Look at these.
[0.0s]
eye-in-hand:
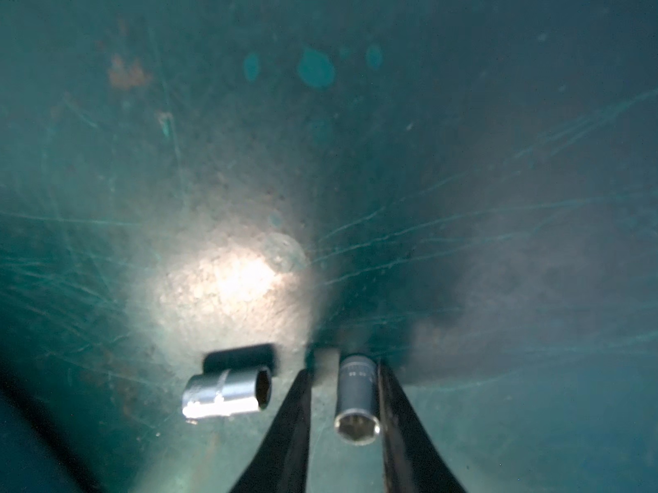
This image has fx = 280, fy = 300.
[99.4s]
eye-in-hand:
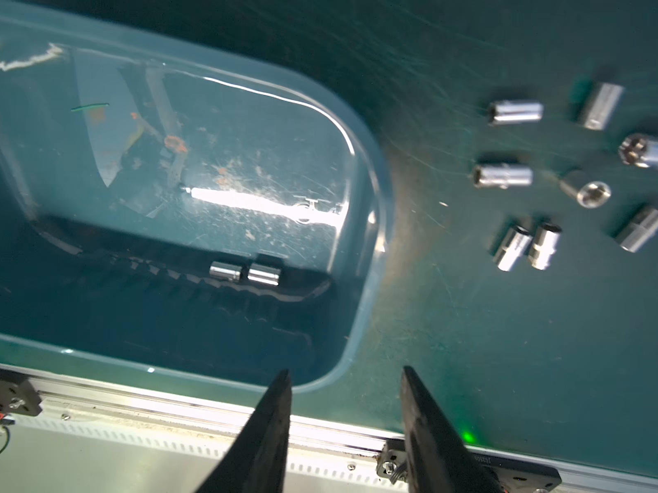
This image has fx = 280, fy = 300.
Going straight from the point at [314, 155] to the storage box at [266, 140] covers 2.8 centimetres.
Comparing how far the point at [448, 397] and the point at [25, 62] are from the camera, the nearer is the point at [25, 62].
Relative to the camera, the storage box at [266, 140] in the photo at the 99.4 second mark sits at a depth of 15.8 centimetres.
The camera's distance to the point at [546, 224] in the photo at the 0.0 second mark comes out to 7.1 centimetres.
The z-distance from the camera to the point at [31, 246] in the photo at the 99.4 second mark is 19.7 centimetres.
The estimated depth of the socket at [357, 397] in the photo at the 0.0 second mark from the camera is 8.0 centimetres.
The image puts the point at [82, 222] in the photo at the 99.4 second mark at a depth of 20.2 centimetres.
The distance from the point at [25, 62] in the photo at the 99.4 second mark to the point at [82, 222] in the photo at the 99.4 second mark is 9.2 centimetres.
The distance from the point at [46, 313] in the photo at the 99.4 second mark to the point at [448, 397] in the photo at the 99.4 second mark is 31.6 centimetres.
